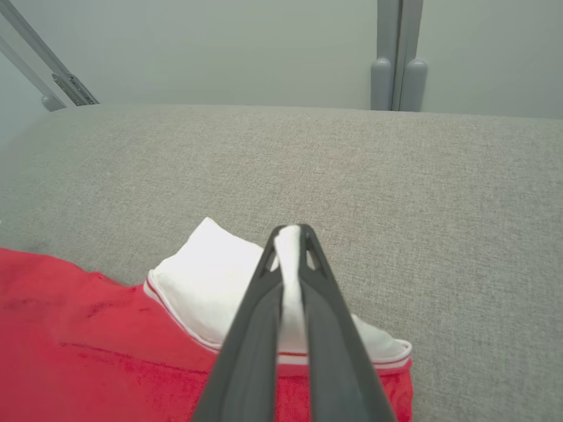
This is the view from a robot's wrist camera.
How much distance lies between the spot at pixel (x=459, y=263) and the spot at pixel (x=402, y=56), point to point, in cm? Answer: Best guess: 49.0 cm.
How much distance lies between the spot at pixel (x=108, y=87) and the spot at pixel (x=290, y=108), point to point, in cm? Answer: Best guess: 84.4 cm.
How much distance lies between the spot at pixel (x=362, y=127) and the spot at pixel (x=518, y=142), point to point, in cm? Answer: Best guess: 13.5 cm.
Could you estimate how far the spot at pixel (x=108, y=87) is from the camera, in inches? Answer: Roughly 35.7 in.
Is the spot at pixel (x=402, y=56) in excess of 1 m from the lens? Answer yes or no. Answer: No.
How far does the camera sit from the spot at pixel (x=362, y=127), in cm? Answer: Roughly 29.6 cm.
